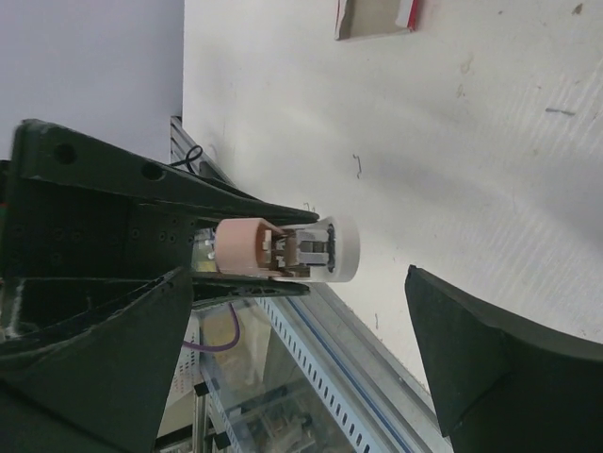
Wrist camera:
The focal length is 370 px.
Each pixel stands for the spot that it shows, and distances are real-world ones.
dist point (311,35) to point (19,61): 21 inches
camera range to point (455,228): 9 inches
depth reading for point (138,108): 28 inches
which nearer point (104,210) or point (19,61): Point (104,210)
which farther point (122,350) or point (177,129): Point (177,129)
